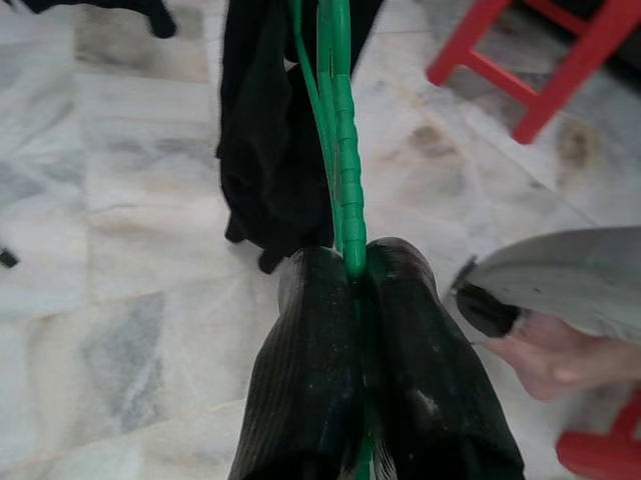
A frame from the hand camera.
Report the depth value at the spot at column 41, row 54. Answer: 94.4 centimetres
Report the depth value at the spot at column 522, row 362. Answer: 71.6 centimetres
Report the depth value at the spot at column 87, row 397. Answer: 73.7 centimetres
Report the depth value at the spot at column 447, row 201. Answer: 98.3 centimetres
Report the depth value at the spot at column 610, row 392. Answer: 91.6 centimetres
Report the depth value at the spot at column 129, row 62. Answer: 96.9 centimetres
